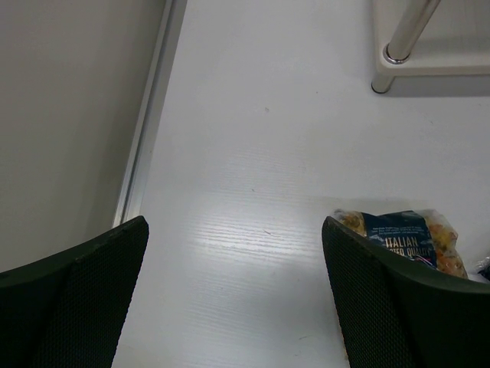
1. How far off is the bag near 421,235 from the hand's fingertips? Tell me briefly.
235 mm in a straight line.
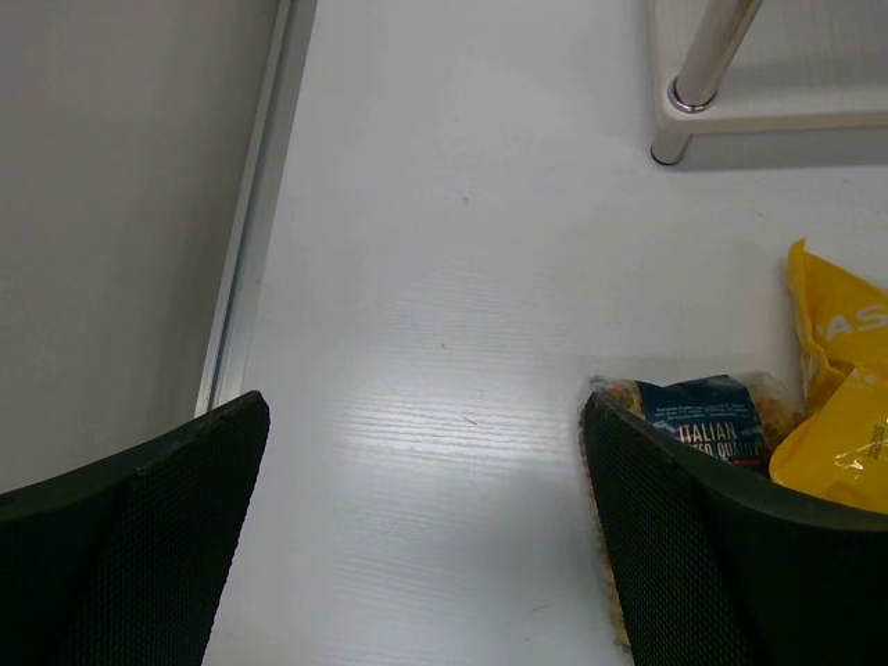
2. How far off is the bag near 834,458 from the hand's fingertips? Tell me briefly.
240 mm in a straight line.
